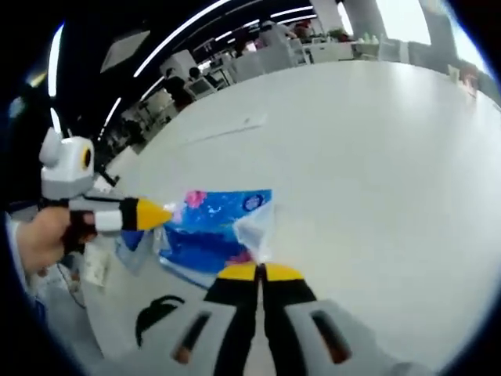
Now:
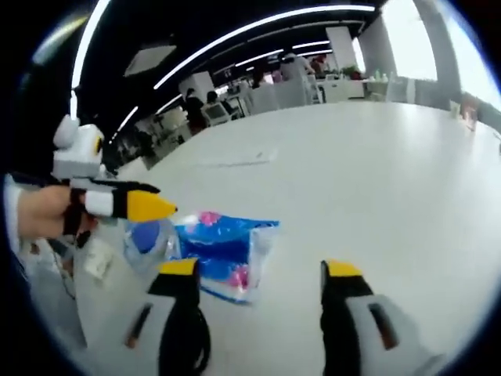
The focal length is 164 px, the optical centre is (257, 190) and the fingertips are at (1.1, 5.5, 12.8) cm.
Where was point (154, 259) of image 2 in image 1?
[144, 254]
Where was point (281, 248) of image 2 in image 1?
[278, 223]
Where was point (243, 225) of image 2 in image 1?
[232, 201]
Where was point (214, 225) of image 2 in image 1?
[201, 207]
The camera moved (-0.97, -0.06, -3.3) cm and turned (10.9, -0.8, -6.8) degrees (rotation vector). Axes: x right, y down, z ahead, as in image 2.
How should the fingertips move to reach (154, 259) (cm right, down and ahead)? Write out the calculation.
In image 1: (144, 254)
Lens distortion: too large to triangulate
Estimated depth ≈ 21.8 cm
Right of the camera ≈ -17.3 cm
Down from the camera ≈ 11.6 cm
Offset = (right, down, depth) - fingertips = (-17.3, 11.6, 21.8) - (1.1, 5.5, 12.8) = (-18.4, 6.1, 9.0) cm
If I closed now, would that point be between the fingertips? no
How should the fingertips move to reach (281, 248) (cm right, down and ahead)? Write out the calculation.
In image 1: (278, 223)
Lens distortion: too large to triangulate
Estimated depth ≈ 17.6 cm
Right of the camera ≈ 2.7 cm
Down from the camera ≈ 6.6 cm
Offset = (right, down, depth) - fingertips = (2.7, 6.6, 17.6) - (1.1, 5.5, 12.8) = (1.6, 1.1, 4.8) cm
If I closed now, would that point be between the fingertips? no
